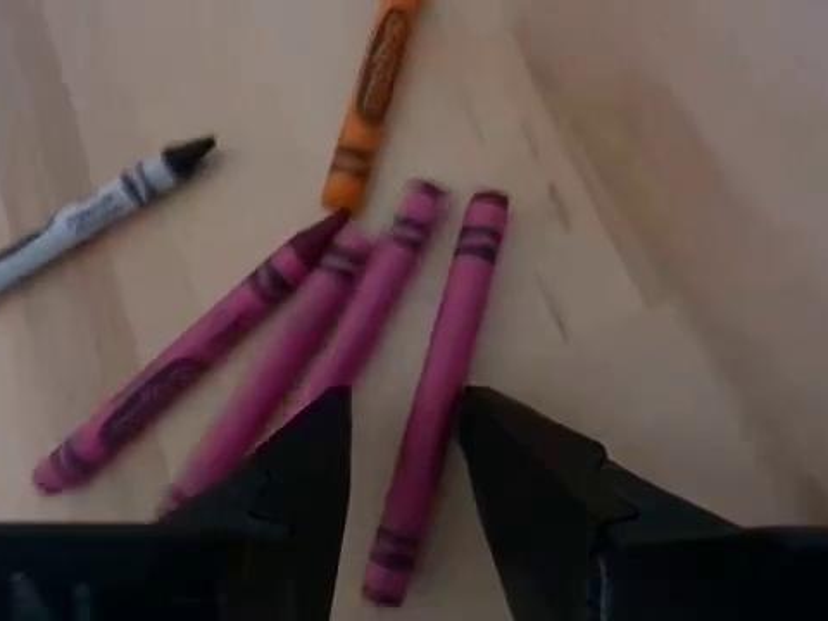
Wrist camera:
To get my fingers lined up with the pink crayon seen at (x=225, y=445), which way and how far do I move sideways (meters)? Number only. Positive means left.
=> 0.041
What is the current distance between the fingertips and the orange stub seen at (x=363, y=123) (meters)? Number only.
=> 0.063
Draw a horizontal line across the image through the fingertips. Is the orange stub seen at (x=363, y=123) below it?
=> no
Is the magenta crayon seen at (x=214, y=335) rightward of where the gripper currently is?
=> no
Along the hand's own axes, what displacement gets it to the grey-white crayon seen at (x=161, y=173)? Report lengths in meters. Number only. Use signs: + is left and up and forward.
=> 0.061, 0.042, 0.042
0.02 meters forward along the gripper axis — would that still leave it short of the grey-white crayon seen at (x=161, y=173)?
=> yes
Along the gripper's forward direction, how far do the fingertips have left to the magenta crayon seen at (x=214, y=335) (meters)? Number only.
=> 0.017
